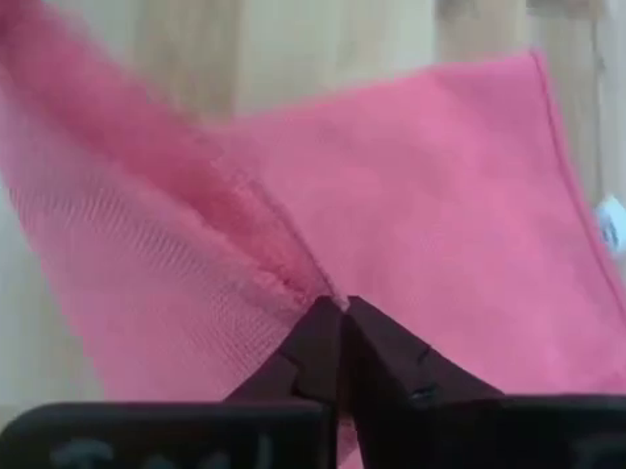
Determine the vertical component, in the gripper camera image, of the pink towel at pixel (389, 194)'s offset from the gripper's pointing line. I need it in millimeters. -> Up: 11 millimeters
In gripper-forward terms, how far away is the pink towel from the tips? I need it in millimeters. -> 75 millimeters
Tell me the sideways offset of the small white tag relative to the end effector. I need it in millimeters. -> Right: 132 millimeters
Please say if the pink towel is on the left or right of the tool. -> Right
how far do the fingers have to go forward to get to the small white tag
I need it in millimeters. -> 77 millimeters
